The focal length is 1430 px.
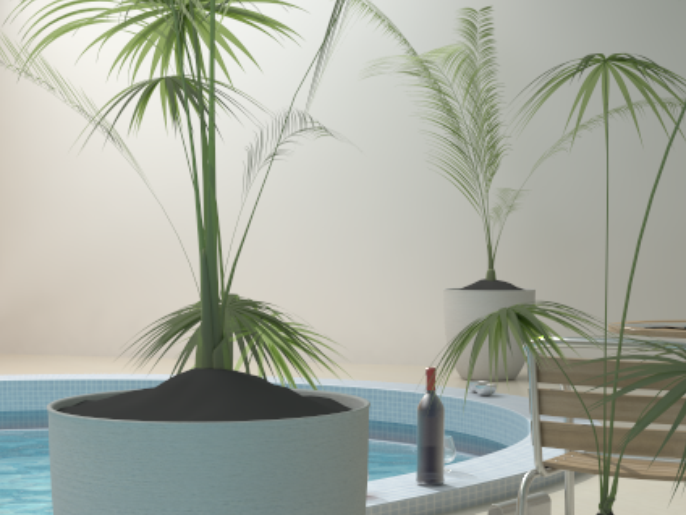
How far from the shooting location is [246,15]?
4.14m

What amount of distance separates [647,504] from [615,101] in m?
6.06

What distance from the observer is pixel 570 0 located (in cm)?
1101

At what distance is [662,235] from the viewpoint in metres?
10.8

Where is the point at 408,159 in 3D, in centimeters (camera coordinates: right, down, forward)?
(52, -76, 1142)

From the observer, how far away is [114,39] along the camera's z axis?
12217 mm

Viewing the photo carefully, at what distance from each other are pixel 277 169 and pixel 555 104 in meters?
2.31

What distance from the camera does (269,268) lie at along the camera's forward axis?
11804mm

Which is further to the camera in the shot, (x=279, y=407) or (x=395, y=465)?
(x=395, y=465)

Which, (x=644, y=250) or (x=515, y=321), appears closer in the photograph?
(x=515, y=321)

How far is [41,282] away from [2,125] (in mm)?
1379

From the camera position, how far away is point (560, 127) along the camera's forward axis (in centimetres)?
1104

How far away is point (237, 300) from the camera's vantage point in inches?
143

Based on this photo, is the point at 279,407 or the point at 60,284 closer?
the point at 279,407

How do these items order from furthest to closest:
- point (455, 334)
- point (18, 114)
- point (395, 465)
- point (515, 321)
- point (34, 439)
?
point (18, 114) → point (455, 334) → point (34, 439) → point (395, 465) → point (515, 321)

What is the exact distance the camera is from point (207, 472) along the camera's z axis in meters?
2.64

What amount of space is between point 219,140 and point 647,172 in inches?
138

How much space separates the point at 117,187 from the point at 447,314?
346cm

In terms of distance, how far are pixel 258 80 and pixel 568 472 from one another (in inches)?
315

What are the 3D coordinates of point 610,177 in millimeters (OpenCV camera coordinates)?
(2029, -602, 10922)

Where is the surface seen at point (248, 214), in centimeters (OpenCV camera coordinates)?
(-77, -34, 1185)

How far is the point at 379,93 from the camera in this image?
11.5 meters

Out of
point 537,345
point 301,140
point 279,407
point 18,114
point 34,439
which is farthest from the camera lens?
point 18,114
